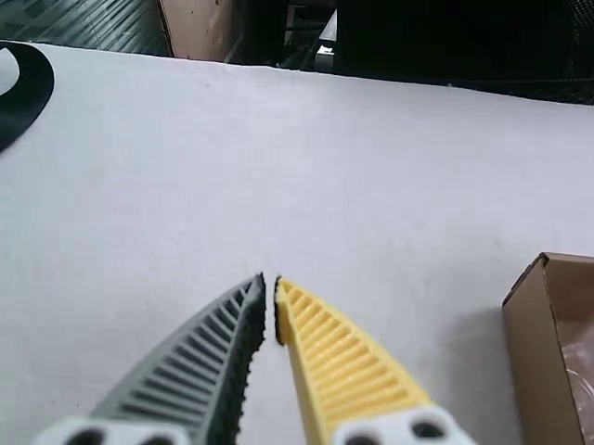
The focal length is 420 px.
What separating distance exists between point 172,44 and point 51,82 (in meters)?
0.665

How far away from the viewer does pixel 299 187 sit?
0.313 meters

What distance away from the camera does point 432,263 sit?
26.7 cm

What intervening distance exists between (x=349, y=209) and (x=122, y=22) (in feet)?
2.610

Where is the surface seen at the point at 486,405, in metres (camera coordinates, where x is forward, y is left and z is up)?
(0.209, -0.094, -0.091)

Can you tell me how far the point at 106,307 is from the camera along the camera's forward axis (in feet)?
0.790

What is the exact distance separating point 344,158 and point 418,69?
27.7 centimetres

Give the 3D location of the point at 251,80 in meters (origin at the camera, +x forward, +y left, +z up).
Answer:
(0.413, 0.046, 0.141)

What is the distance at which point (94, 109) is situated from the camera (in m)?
0.375

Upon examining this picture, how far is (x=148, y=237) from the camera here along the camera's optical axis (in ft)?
0.908

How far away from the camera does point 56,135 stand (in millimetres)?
348

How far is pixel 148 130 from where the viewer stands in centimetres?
35.7

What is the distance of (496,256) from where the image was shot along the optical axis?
0.273m

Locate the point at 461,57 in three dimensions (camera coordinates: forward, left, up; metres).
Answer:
(0.514, -0.200, 0.203)

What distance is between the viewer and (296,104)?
386 millimetres

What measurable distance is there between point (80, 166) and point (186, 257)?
12.9 cm

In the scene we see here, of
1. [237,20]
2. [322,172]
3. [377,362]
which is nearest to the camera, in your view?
[377,362]

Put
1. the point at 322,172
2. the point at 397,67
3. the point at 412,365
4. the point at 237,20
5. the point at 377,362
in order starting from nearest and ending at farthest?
1. the point at 377,362
2. the point at 412,365
3. the point at 322,172
4. the point at 397,67
5. the point at 237,20

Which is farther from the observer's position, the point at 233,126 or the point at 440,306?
the point at 233,126

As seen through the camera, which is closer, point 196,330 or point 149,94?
point 196,330

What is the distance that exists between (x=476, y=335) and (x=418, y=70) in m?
0.404

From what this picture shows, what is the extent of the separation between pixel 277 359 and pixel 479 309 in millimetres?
122

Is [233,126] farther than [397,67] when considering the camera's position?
No
